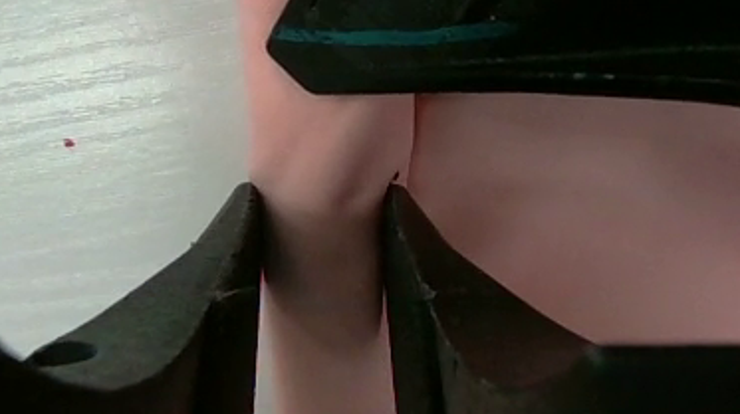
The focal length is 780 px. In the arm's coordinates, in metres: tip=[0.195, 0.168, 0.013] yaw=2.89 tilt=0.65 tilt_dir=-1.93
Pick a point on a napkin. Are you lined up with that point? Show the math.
Napkin: at (320, 113)
Where the gripper would land if lowered straight down: (321, 201)
Gap right in the picture ≈ 0.000 m
Gap up in the picture ≈ 0.021 m
Picture right, in the arm's axes = (cos(yaw), sin(yaw)) = (cos(2.89), sin(2.89)) = (-0.969, 0.249)
Picture up, in the arm's axes = (-sin(yaw), cos(yaw)) = (-0.249, -0.969)
Move = gap right · picture right + gap up · picture up = 0.000 · (-0.969, 0.249) + 0.021 · (-0.249, -0.969) = (-0.005, -0.020) m
New position = tip + move = (0.195, 0.168) + (-0.005, -0.020) = (0.190, 0.148) m
Length of the move = √((-0.005)² + (-0.020)²) = 0.021 m
Lined up (within 0.02 m)? 0.021 ≥ 0.02, so no
